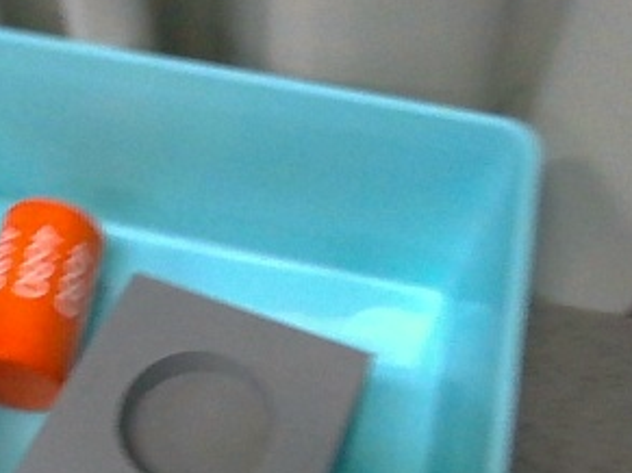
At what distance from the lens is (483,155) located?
0.342 metres

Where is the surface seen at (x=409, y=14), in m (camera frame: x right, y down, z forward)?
(0.033, -0.080, 0.335)

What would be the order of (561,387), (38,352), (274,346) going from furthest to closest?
(561,387) → (38,352) → (274,346)

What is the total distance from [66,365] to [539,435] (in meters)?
0.198

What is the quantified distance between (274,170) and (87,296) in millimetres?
94

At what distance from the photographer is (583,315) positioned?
0.404 metres

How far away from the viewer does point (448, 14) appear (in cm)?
33.7

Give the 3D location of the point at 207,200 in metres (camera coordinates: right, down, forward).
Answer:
(-0.049, -0.015, 0.390)

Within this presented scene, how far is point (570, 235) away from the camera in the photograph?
0.384 metres

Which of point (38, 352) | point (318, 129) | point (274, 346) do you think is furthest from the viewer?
point (318, 129)

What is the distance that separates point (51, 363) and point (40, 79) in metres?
0.118

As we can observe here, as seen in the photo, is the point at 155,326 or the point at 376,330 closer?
the point at 155,326

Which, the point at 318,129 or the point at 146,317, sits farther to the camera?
the point at 318,129

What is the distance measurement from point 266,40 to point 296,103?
1.28 inches

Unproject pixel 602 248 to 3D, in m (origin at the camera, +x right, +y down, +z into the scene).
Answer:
(0.121, 0.006, 0.382)

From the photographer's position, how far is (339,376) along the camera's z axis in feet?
0.921

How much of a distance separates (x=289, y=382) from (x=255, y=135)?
119 millimetres

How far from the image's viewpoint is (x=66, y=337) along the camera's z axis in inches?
13.17

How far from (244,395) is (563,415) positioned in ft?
0.518

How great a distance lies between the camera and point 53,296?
0.338 m

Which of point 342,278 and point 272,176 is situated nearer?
point 272,176

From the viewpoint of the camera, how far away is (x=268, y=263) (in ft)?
1.335

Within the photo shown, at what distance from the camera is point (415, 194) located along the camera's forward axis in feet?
1.191
